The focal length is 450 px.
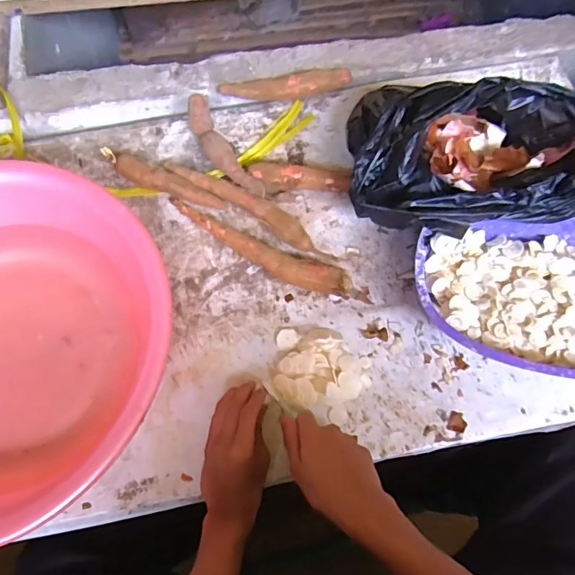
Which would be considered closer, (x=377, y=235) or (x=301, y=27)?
(x=377, y=235)

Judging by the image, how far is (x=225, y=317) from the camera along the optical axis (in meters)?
0.587

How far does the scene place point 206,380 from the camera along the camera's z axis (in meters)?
0.549

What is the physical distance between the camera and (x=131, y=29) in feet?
4.779

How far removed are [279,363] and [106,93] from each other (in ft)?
1.661

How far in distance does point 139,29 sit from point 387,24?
81.2cm

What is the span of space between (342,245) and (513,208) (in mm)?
208

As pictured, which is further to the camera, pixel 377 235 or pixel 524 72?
pixel 524 72

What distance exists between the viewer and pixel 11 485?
46.4 cm

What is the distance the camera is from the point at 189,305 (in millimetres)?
591

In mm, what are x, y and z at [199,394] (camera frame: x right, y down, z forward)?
(-110, 133, 543)

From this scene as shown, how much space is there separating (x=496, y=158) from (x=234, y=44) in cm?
123.0

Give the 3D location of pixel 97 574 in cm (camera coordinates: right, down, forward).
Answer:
(-23.9, 36.1, 52.4)

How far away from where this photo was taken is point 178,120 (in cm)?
71.7

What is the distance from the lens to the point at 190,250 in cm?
62.3

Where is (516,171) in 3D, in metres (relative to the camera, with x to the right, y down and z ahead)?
(0.281, -0.140, 0.594)

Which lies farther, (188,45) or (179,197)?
(188,45)

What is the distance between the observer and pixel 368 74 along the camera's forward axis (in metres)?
0.745

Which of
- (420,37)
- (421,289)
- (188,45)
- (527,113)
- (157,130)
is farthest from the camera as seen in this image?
(188,45)

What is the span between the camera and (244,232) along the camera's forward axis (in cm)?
63.8

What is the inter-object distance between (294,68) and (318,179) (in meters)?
0.226

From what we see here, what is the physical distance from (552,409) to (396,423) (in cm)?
19.2

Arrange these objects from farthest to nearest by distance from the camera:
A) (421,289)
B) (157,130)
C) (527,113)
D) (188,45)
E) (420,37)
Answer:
(188,45)
(420,37)
(157,130)
(527,113)
(421,289)
